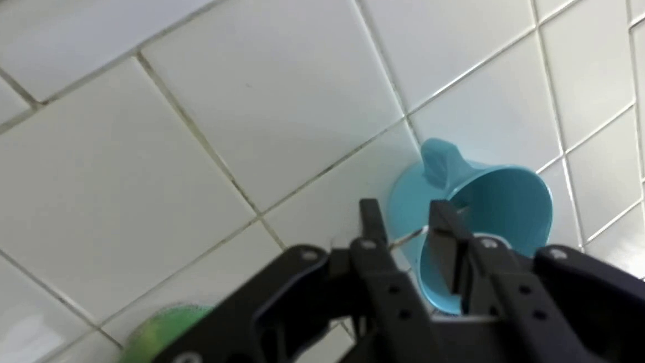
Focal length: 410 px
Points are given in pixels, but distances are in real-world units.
Question: Estimate the distance that separates pixel 609,131 and pixel 436,97. A rough figure will do.
Answer: 18 cm.

Question: Of the two, pixel 609,131 and pixel 121,28, which one is farther back?
Answer: Pixel 609,131.

Question: How far back from the lens is pixel 327,215? A rough figure will do.
Answer: 27 cm.

Question: Pixel 436,97 — depth? A rough figure will do.
Answer: 26 cm.

Question: Next, the distance between pixel 121,28 and pixel 327,215. A rough figure will do.
Answer: 15 cm.

Question: Depth of pixel 348,145 from the viewer? A rough figure will do.
Answer: 25 cm.

